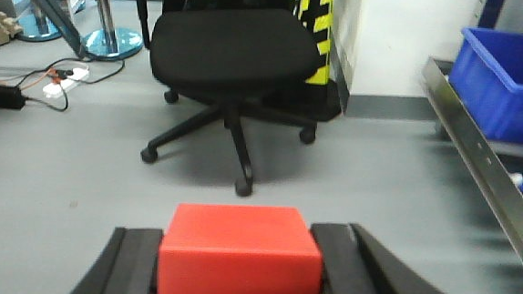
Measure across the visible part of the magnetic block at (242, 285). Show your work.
Actual size ≈ 3.3 cm
Edge pixels: (158, 285), (320, 285)
Apparent size = 320 - 158 = 162 px
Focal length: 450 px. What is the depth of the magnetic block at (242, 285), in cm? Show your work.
Depth = focal length * actual size / apparent size = 450 * 3.3 / 162 = 9.2 cm
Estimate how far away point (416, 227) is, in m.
1.39
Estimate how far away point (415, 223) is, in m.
1.40
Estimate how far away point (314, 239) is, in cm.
9.8
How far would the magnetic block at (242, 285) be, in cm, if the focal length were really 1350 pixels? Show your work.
Depth = focal length * actual size / apparent size = 1350 * 3.3 / 162 = 27.5 cm
